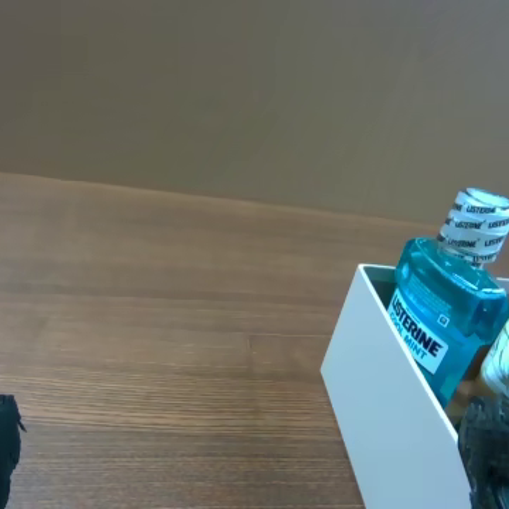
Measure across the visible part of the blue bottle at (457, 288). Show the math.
Actual span ≈ 6.8 cm
Opposite edges: (404, 250), (504, 323)
Apparent span = √((504 − 404)² + (323 − 250)²) = 124 px
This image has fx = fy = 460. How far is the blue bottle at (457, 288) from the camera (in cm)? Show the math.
Depth = focal length × actual span ÷ apparent span = 460 × 6.8 ÷ 124 = 25.2 cm
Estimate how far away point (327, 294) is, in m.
0.461
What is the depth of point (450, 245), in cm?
25.6
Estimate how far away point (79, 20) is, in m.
0.493
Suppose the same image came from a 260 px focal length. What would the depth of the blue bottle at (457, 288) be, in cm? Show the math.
Depth = focal length × actual span ÷ apparent span = 260 × 6.8 ÷ 124 = 14.3 cm
